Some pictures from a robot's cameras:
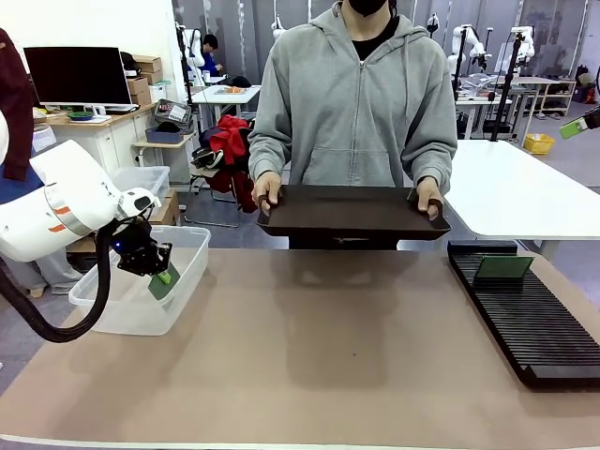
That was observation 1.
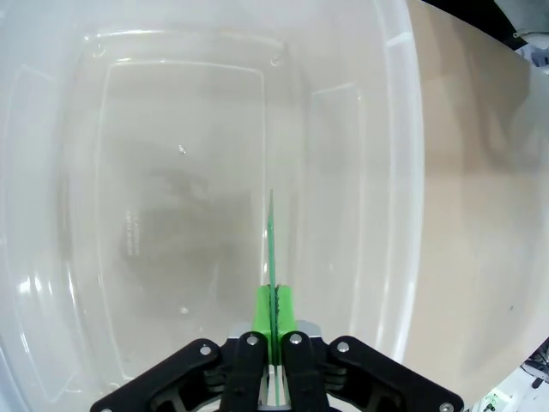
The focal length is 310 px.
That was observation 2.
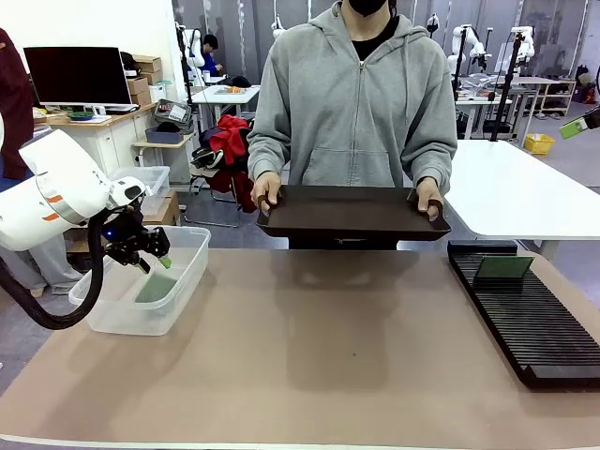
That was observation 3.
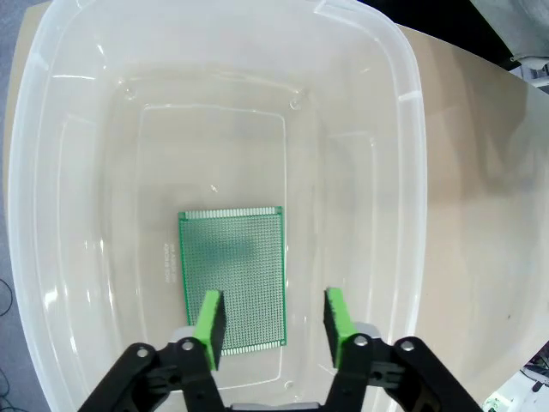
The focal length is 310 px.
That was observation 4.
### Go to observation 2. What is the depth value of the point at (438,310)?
11.8 in

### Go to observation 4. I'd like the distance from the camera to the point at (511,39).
12.1 in

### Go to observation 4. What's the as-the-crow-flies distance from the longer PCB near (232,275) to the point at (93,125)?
6.0 in

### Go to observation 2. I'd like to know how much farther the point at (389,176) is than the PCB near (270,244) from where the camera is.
1.5 in

